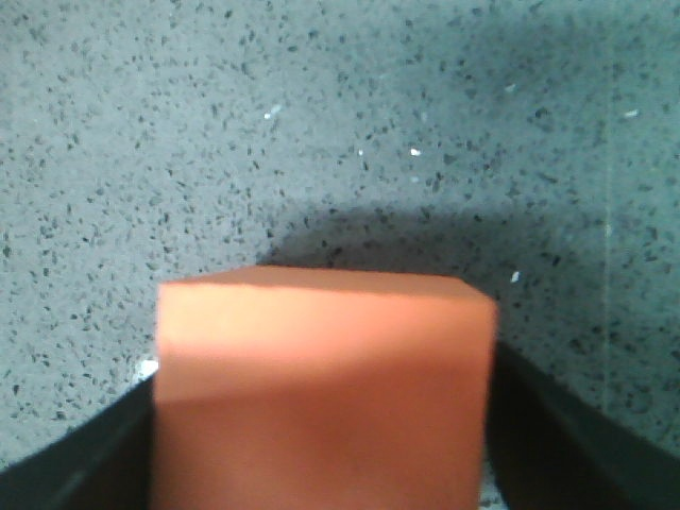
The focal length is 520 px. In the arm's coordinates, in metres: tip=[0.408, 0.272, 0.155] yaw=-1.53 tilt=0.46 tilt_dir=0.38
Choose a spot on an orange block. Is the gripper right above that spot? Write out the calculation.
Orange block: pixel (315, 388)
Where the gripper would land: (349, 386)
Error right in the image: about -0.002 m
Error up in the image: about 0.005 m
Image right, in the arm's axes = (cos(yaw), sin(yaw)) = (cos(-1.53), sin(-1.53)) = (0.041, -0.999)
Image up, in the arm's axes = (-sin(yaw), cos(yaw)) = (0.999, 0.041)
Move = error right * image right + error up * image up = -0.002 * (0.041, -0.999) + 0.005 * (0.999, 0.041) = (0.005, 0.002) m
Target = tip + move = (0.408, 0.272) + (0.005, 0.002) = (0.413, 0.274) m
Distance to move = sqrt(0.005^2 + 0.002^2) = 0.005 m
Lined up (within 0.02 m)? 0.005 < 0.02, so yes
